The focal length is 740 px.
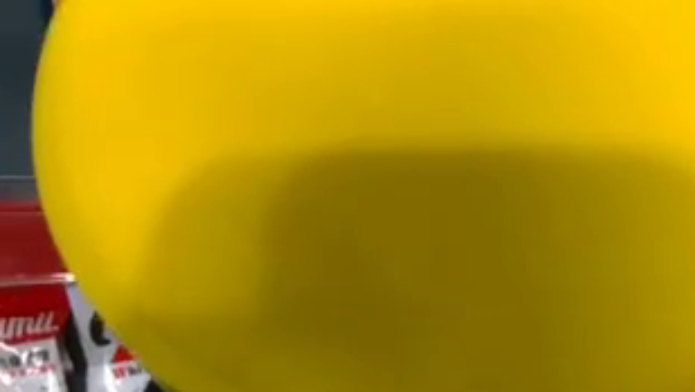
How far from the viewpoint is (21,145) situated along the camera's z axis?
338mm

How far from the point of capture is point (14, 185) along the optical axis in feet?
1.065

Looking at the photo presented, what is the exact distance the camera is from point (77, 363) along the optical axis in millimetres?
691

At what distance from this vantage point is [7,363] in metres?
0.659

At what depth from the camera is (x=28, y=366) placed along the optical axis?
26.03 inches

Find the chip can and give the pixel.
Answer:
(459, 165)
